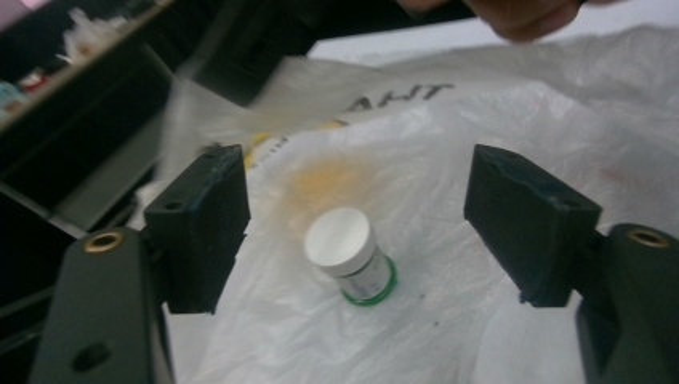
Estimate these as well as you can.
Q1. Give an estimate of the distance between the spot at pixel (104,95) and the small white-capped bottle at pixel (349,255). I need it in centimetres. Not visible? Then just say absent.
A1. Looks like 163.1 centimetres.

